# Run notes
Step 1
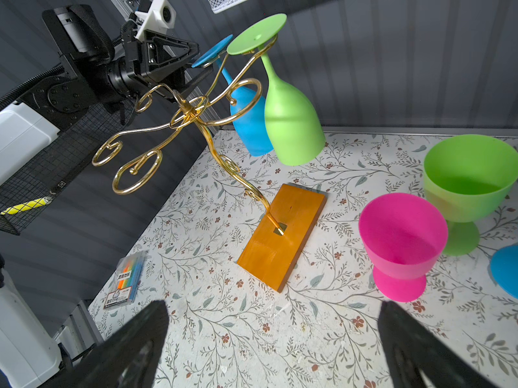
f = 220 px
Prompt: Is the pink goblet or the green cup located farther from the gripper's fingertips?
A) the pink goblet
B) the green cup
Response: B)

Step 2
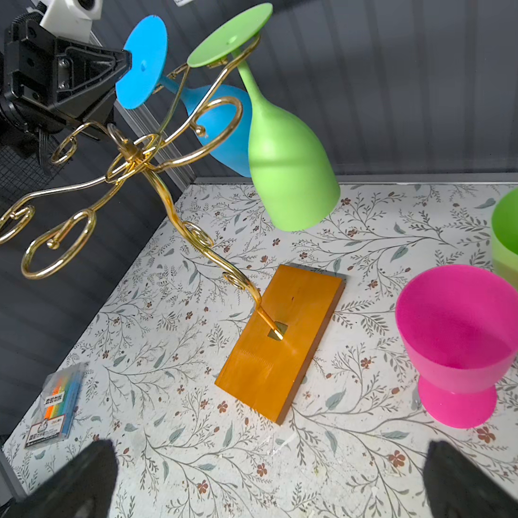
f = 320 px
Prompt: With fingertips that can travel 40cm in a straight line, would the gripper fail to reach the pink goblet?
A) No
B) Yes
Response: A)

